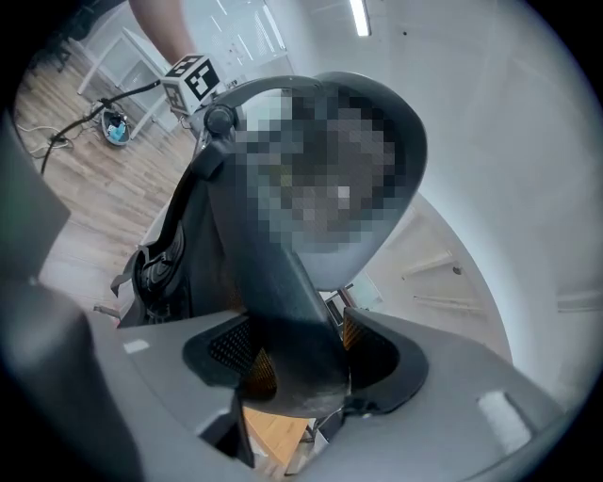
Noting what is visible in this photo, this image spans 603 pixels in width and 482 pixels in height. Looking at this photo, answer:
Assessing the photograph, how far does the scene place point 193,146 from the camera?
2.285 metres

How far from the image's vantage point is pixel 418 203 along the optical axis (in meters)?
1.265

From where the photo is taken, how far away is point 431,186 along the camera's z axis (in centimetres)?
114.8
